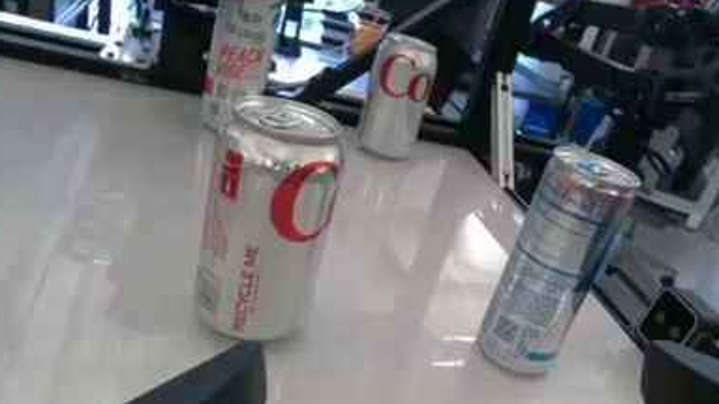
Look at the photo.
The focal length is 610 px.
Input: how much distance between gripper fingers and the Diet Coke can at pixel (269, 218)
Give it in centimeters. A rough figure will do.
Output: 20 centimeters
